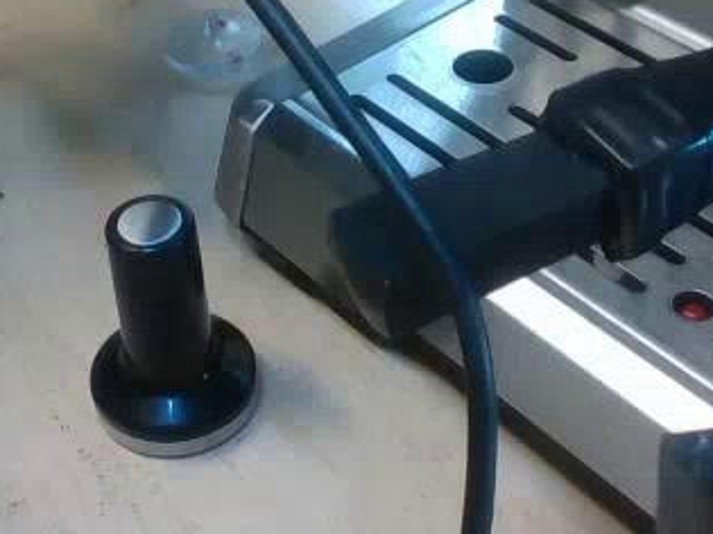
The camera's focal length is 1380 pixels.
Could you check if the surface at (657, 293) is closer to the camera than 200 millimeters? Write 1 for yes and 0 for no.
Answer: 0
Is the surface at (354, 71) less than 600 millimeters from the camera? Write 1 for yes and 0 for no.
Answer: 1
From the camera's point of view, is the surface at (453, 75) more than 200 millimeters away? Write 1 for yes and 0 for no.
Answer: 1
